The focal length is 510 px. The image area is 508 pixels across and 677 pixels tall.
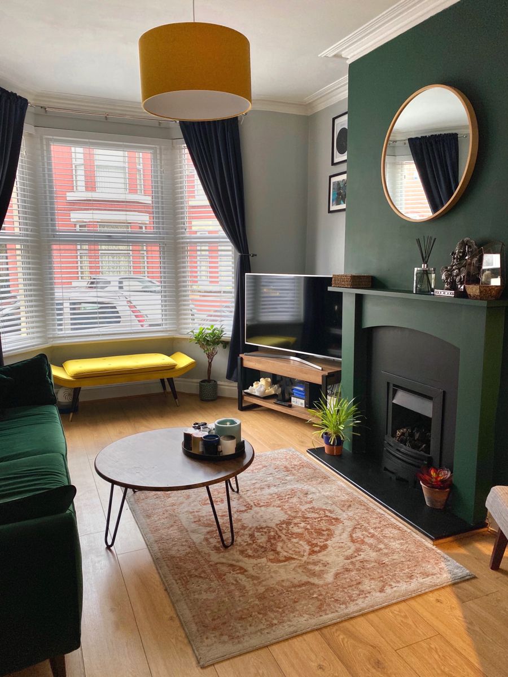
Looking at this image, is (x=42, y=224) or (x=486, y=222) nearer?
(x=486, y=222)

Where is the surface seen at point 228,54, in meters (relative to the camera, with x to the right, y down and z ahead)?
(-0.09, -1.06, 1.89)

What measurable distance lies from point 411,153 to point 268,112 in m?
2.14

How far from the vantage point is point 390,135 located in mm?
2947

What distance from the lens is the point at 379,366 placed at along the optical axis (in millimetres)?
3258

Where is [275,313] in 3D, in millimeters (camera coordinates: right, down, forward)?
(182, -211, 4250)

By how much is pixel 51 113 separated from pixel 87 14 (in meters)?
1.66

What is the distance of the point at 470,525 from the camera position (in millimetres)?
2492

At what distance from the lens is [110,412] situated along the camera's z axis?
4512 millimetres

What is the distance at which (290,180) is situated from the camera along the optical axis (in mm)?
4711

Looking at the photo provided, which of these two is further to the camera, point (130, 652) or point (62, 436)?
point (62, 436)

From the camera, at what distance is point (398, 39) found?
286 cm

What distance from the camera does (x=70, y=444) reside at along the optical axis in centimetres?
372

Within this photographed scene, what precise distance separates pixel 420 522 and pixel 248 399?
2.14 m

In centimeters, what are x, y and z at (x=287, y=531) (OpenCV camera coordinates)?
(16, 95, 250)

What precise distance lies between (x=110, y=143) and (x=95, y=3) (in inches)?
73.5

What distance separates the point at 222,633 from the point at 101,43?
3.41 meters

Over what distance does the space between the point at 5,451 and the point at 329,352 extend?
2296mm

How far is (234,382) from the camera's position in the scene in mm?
4910

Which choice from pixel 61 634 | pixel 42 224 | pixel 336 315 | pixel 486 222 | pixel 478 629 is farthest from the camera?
pixel 42 224

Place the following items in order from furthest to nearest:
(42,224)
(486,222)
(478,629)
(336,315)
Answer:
(42,224), (336,315), (486,222), (478,629)

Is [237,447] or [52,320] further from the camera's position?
[52,320]

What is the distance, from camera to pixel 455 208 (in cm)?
258
